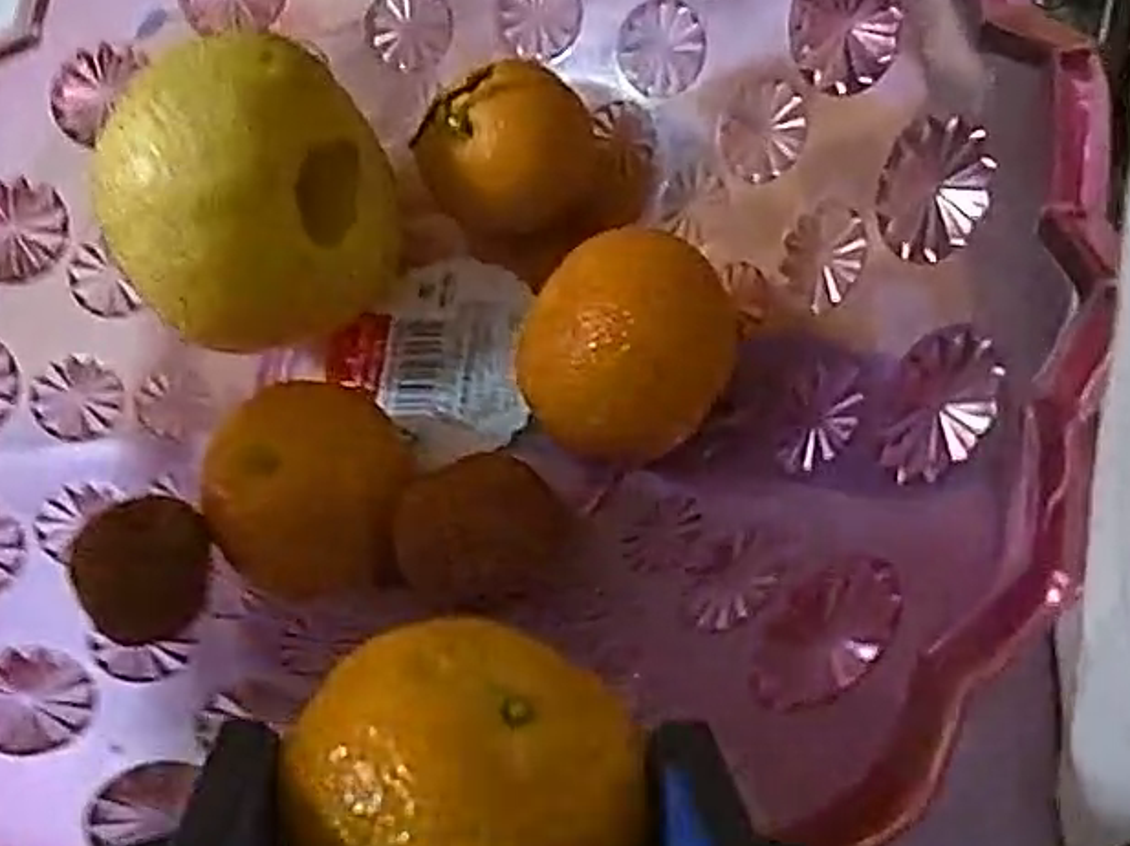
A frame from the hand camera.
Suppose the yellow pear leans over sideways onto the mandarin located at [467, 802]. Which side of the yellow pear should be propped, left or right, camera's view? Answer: right
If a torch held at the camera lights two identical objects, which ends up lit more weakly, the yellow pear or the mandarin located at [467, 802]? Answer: the yellow pear
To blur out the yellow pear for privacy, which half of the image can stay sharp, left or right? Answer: right
